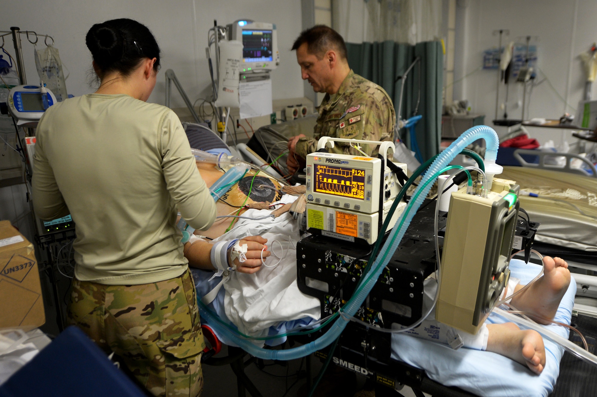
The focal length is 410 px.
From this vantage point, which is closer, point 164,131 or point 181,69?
point 164,131

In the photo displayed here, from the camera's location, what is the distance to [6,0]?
2.20 metres

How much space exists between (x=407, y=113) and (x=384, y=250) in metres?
3.40

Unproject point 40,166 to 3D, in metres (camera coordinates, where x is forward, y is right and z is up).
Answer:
(1.21, -0.77, 0.09)

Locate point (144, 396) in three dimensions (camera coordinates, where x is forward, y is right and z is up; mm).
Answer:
(626, -236, -305)

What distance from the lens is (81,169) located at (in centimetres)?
109

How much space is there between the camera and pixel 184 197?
112cm

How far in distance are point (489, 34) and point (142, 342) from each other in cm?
612

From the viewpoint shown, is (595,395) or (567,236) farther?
(567,236)

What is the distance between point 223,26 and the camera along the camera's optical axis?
335 centimetres

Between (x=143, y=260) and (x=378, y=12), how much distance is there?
375 centimetres

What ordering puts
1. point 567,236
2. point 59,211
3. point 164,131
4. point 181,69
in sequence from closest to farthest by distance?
point 164,131 < point 59,211 < point 567,236 < point 181,69

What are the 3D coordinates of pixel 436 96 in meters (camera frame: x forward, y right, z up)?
(3.95, 1.34, 1.00)

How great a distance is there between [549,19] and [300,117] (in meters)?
3.75

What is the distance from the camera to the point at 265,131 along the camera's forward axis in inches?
124

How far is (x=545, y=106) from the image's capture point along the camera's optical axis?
17.8 ft

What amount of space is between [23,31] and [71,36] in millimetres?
327

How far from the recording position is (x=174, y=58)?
10.0 ft

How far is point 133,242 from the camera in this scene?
1.17 m

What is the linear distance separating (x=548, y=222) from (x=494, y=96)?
4.01 meters

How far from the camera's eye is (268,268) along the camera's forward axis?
147 centimetres

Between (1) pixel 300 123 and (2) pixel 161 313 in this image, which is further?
(1) pixel 300 123

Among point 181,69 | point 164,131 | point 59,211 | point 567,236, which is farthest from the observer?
point 181,69
